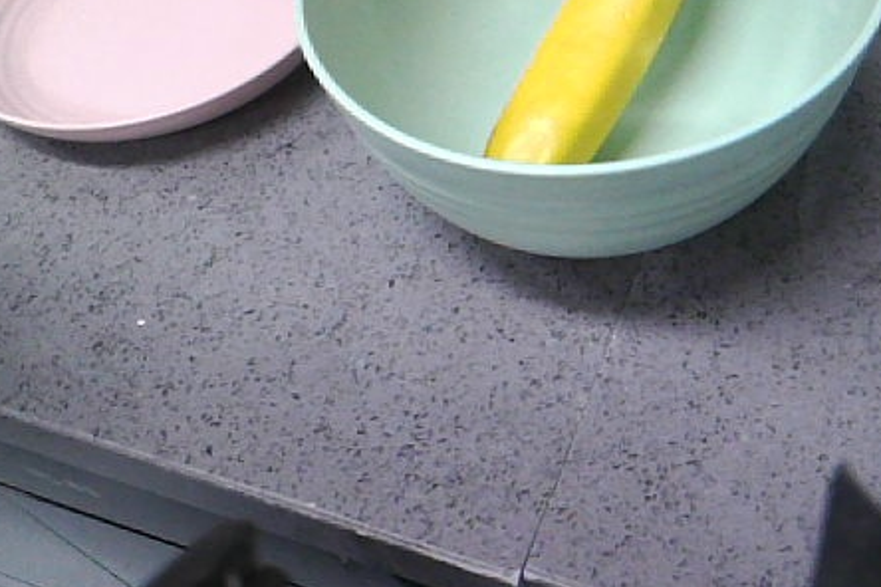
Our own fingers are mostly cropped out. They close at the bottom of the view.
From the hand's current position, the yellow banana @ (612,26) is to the right.
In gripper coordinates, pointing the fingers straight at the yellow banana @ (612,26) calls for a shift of 3 cm to the right and 4 cm up.
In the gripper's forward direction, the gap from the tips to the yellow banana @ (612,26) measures 27 cm.
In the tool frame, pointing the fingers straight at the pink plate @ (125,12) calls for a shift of 20 cm to the left and 4 cm up.
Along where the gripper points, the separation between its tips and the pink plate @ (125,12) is 39 cm.
